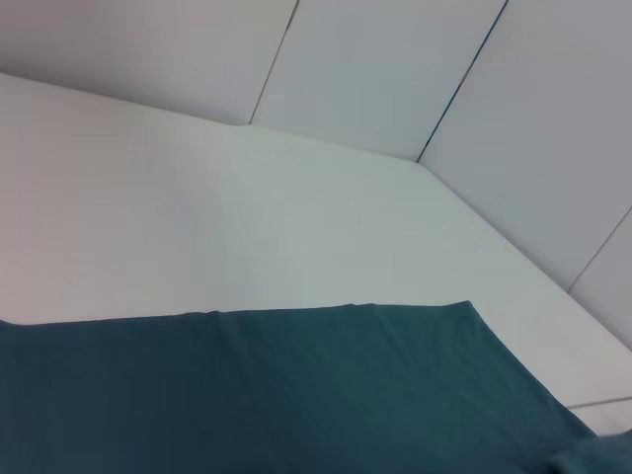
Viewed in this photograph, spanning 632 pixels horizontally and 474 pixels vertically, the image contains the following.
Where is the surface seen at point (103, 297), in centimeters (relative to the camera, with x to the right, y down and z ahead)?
(-16.2, 4.5, 47.6)

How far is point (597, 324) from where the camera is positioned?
0.875m

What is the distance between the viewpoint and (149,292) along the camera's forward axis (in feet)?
1.654

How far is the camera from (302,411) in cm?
45.6

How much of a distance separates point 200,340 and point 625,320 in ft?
2.179

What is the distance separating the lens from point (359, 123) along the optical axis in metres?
1.060

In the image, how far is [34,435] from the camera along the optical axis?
347 mm

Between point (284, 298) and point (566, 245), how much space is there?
21.93 inches

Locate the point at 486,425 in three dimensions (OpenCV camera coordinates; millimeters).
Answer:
(158, 165, 543)

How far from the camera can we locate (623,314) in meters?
0.869

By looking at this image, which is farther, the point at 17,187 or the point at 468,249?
the point at 468,249

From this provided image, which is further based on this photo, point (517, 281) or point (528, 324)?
point (517, 281)

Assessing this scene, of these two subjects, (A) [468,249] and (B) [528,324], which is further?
(A) [468,249]

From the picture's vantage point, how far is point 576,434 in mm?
590

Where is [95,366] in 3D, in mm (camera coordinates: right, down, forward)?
(-145, 85, 410)

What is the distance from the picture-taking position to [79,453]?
13.74 inches

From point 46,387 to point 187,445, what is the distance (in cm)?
9.5

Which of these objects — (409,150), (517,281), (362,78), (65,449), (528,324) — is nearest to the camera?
(65,449)

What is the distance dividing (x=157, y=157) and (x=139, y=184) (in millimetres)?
83

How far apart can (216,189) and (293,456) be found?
1.259 feet

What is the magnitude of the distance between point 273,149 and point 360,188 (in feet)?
0.485

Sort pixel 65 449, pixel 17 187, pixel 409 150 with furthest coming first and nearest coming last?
pixel 409 150 → pixel 17 187 → pixel 65 449

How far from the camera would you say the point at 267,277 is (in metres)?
0.601
